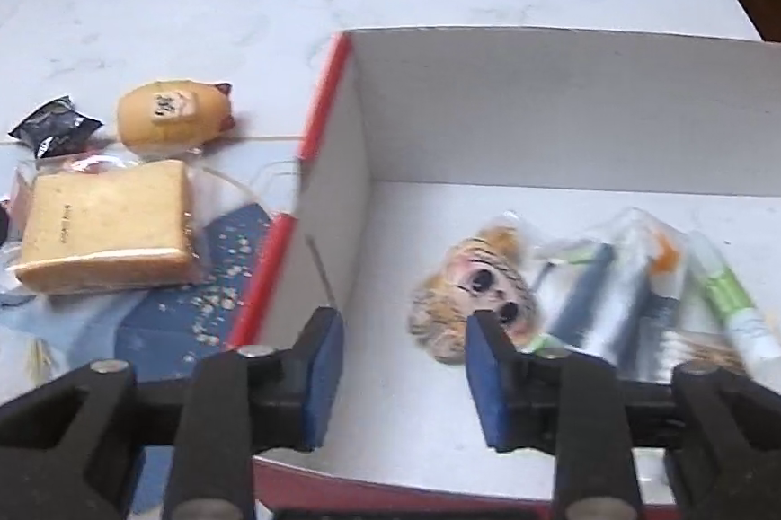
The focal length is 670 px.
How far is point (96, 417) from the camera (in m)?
0.073
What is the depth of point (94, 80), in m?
0.481
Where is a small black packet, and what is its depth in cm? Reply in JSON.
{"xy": [54, 122], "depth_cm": 41.3}
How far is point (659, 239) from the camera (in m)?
0.279
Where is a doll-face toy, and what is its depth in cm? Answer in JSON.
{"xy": [474, 286], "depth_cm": 28.3}
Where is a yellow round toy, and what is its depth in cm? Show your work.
Location: (173, 113)
Opposite edges: (171, 80), (177, 155)
Size in pixels = √((177 − 171)² + (155 − 80)²) = 75 px
Physical size ≈ 4.6 cm
Depth = focal length × physical size / size in pixels = 670 × 4.6 / 75 = 41.1 cm
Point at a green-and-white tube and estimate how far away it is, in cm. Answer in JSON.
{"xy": [735, 304], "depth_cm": 25.8}
